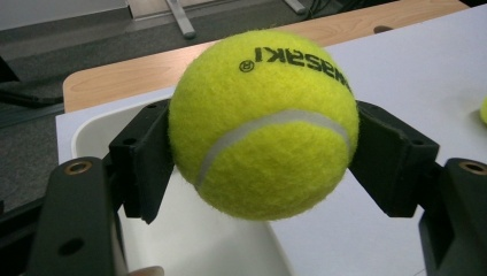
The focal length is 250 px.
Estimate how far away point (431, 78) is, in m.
0.37
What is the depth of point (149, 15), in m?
1.61
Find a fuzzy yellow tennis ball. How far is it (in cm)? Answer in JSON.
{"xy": [264, 114], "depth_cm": 7.1}
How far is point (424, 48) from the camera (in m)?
0.41
